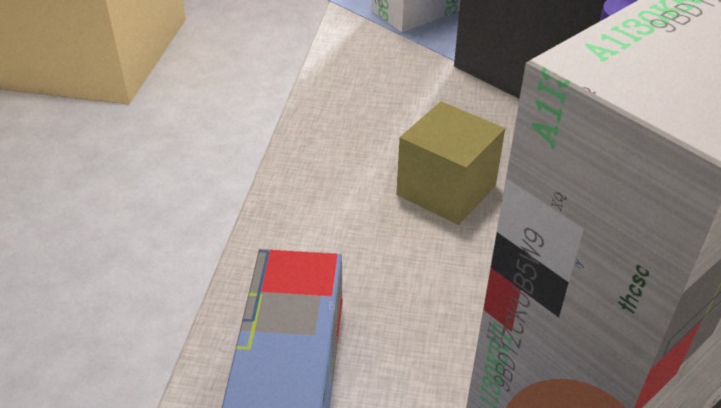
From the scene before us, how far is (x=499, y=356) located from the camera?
267mm

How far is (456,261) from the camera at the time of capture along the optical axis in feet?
1.42

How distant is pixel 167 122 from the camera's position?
189.1 centimetres

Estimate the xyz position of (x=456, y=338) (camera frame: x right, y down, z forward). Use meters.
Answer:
(0.047, 0.066, 0.396)

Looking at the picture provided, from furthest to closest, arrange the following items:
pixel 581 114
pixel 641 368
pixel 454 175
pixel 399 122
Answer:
pixel 399 122 → pixel 454 175 → pixel 641 368 → pixel 581 114

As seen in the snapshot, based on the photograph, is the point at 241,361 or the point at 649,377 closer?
the point at 649,377

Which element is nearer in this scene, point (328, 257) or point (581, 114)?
point (581, 114)

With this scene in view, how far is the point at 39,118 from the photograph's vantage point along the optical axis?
6.231 feet

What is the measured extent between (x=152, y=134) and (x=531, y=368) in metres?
1.70

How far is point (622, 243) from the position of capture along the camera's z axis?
0.20 meters

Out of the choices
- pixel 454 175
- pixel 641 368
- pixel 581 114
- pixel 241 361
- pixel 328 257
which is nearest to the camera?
pixel 581 114

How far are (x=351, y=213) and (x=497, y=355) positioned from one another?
0.672 ft

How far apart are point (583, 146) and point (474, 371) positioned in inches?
4.53

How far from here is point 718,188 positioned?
17.2 centimetres

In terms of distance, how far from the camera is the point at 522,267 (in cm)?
23.6

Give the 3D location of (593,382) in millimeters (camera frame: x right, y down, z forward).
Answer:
(68, 52, 235)

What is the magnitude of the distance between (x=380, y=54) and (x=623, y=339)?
1.310 feet

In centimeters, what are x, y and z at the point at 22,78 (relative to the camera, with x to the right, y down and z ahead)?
(-81.8, -30.4, 194.4)

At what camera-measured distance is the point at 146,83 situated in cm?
200.9

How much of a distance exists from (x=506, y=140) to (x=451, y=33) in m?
0.13

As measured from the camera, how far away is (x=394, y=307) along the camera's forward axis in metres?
0.41

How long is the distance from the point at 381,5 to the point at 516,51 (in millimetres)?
134

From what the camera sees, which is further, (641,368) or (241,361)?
(241,361)
